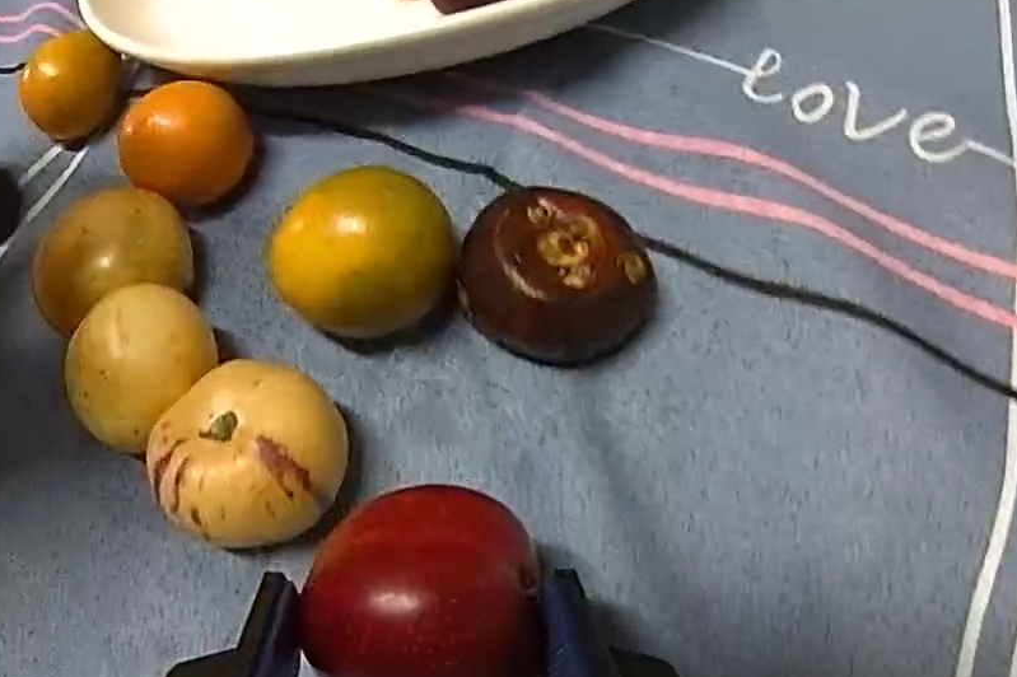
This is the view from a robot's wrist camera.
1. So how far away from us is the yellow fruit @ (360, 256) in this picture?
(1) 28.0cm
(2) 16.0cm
(2)
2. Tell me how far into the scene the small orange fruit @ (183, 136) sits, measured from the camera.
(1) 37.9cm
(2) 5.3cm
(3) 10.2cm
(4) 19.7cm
(4)
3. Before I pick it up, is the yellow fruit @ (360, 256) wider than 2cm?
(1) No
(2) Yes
(2)
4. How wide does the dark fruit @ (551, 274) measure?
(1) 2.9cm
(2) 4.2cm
(2)
